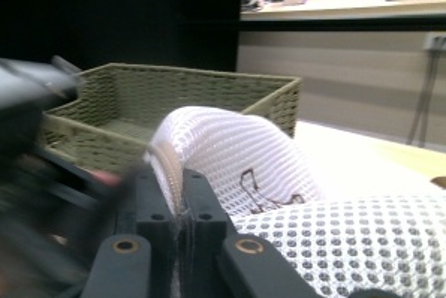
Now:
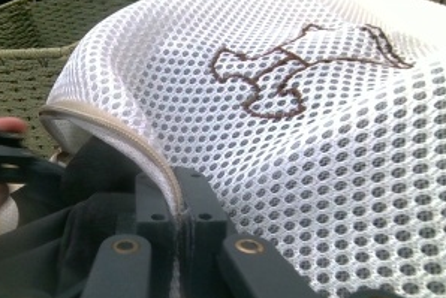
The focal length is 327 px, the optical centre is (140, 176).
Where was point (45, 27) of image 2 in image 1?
[125, 91]
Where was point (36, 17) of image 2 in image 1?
[119, 81]
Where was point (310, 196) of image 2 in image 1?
out of view
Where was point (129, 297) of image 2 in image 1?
on the gripper
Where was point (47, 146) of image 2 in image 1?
hidden
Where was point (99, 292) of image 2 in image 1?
on the gripper
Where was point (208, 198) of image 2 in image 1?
on the gripper
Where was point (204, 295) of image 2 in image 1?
on the gripper
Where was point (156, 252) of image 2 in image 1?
on the gripper
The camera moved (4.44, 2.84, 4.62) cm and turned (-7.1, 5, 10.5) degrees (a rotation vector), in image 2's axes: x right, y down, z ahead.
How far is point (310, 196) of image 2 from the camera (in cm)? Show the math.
Match in image 1: out of view, so can't triangulate
Estimated depth ≈ 10.5 cm
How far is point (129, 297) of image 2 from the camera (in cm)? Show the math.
Match in image 1: it moves with the camera, so can't triangulate
Estimated depth ≈ 5.7 cm
